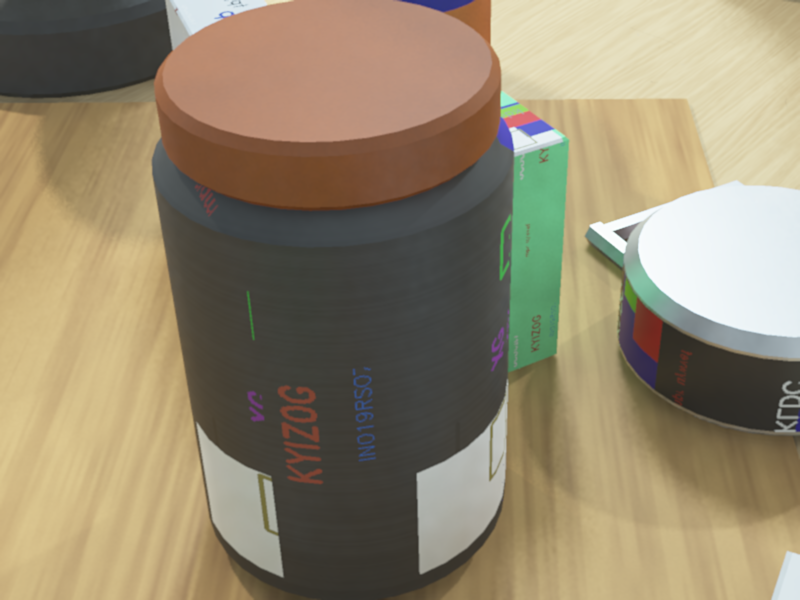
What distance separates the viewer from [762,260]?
360 mm

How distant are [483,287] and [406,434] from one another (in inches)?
1.43

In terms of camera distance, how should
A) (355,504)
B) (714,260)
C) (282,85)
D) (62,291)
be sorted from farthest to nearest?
1. (62,291)
2. (714,260)
3. (355,504)
4. (282,85)

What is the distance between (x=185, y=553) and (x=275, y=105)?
132mm

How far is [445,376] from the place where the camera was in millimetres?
269

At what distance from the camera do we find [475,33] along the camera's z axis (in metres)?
0.27

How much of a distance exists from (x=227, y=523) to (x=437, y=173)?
4.38 inches

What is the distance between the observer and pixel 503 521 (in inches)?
12.92

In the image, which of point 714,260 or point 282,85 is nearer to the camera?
point 282,85

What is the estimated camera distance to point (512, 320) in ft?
1.20

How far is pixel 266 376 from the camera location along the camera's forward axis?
263 millimetres

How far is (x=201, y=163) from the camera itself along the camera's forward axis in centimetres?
24.3

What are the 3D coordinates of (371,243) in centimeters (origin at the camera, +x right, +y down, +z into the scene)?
(-0.5, -1.1, 24.1)

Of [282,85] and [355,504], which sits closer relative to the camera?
[282,85]

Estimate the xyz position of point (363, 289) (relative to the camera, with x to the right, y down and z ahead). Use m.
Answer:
(-0.007, -0.002, 0.247)

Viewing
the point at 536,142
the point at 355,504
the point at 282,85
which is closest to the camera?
the point at 282,85

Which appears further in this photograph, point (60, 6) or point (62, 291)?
point (60, 6)

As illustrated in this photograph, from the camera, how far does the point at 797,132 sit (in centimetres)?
49.6

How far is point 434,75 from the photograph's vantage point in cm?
25.3

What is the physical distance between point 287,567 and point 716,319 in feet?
0.43

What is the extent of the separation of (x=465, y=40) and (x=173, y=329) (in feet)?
0.56

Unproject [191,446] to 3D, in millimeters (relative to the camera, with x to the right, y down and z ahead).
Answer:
(-59, 41, 355)
